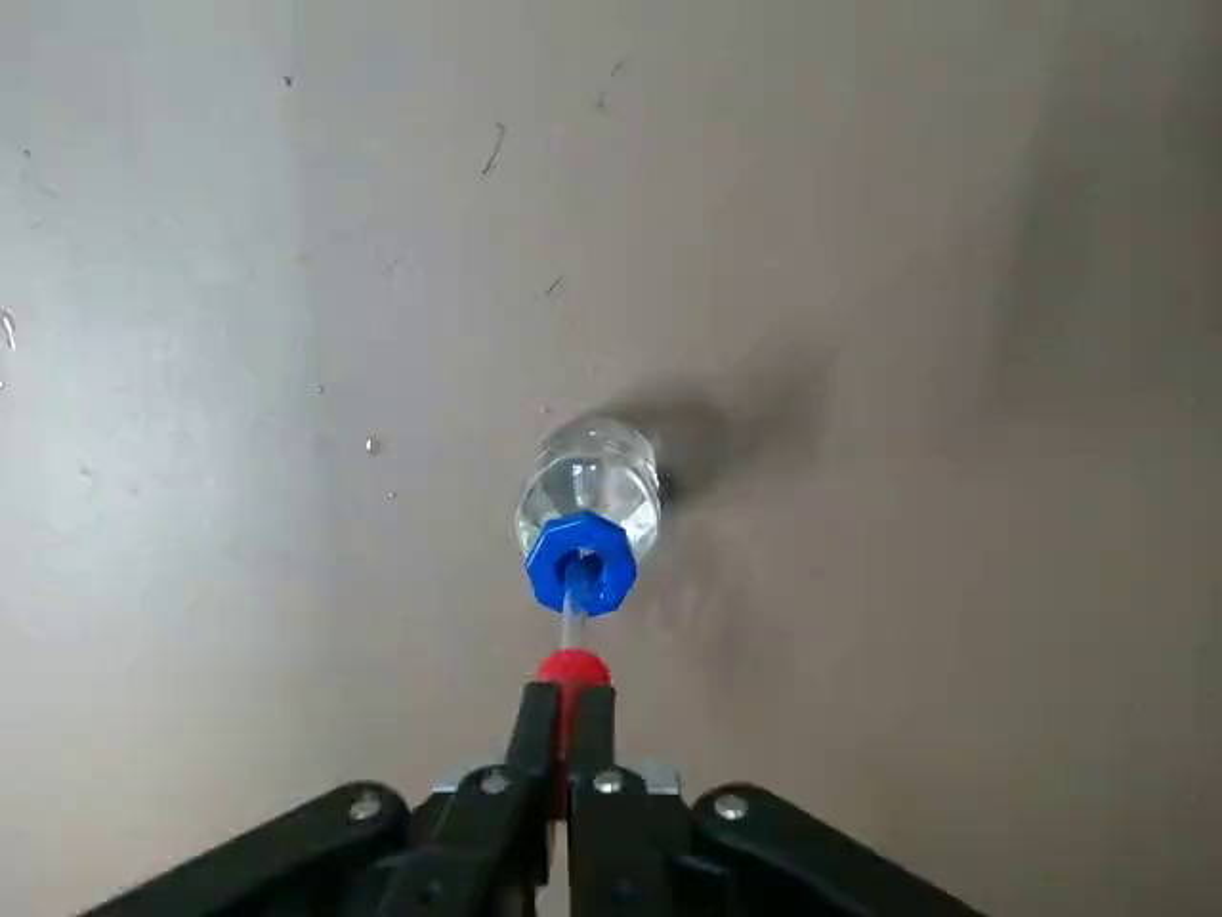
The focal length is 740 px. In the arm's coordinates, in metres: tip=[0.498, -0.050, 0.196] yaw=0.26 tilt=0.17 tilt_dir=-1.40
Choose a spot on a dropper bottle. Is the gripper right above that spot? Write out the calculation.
Dropper bottle: pixel (589, 512)
Spot straight below the gripper: (592, 550)
Gap right in the picture ~ -0.001 m
Gap up in the picture ~ 0.012 m
Picture right, in the arm's axes = (cos(yaw), sin(yaw)) = (cos(0.26), sin(0.26)) = (0.966, 0.257)
Picture up, in the arm's axes = (-sin(yaw), cos(yaw)) = (-0.257, 0.966)
Move = gap right * picture right + gap up * picture up = -0.001 * (0.966, 0.257) + 0.012 * (-0.257, 0.966) = (-0.004, 0.011) m
Goal = tip + move = (0.498, -0.050) + (-0.004, 0.011) = (0.494, -0.039) m
Distance to move = sqrt((-0.004)**2 + 0.011**2) = 0.012 m
Lined up (within 0.02 m)? 0.012 < 0.02, so yes
